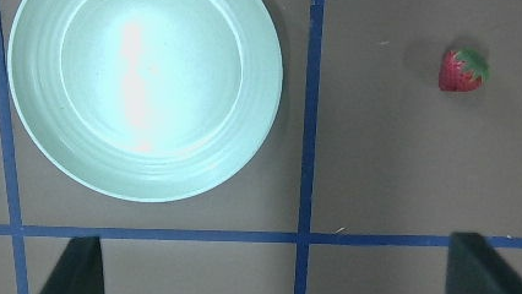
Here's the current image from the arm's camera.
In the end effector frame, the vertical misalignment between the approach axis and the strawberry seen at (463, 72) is 1.2 cm up.
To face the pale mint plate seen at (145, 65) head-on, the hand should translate 8.3 cm to the left and 1.3 cm up.
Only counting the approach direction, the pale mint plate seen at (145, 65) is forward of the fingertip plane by 27.5 cm.
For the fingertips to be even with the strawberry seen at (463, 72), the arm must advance 24.9 cm.
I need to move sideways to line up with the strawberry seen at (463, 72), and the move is 14.3 cm to the right.
